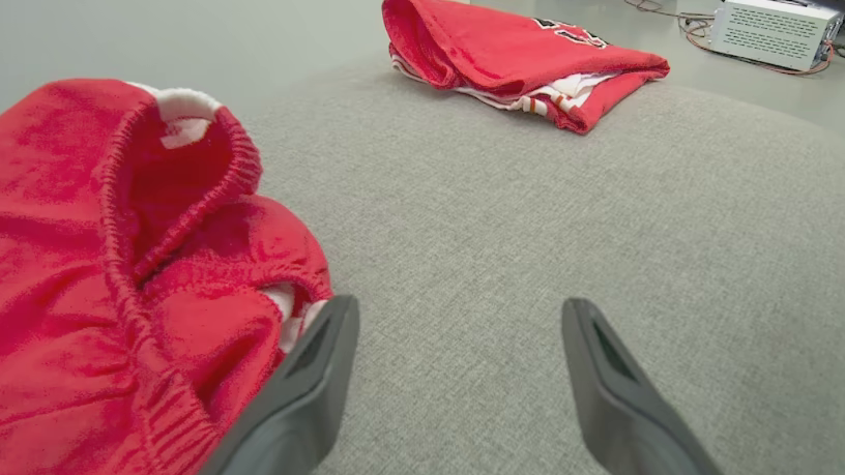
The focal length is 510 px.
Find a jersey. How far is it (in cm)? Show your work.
Position in the image: (517, 50)
Edge pixels: (383, 17), (626, 96)
Size in pixels = √((626 - 383)² + (96 - 17)²) = 256 px
Physical size ≈ 20.4 cm
Distance = focal length · physical size / size in pixels = 510 · 20.4 / 256 = 40.6 cm
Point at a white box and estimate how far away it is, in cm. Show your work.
Position in the image: (777, 28)
Edge pixels: (714, 14), (830, 45)
Size in pixels = √((830 - 714)² + (45 - 14)²) = 120 px
Physical size ≈ 36.2 cm
Distance = focal length · physical size / size in pixels = 510 · 36.2 / 120 = 153.8 cm
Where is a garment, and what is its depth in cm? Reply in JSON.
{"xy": [5, 345], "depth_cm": 13.4}
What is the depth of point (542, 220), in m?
0.264
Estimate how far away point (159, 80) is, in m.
0.631
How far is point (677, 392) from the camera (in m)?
0.192
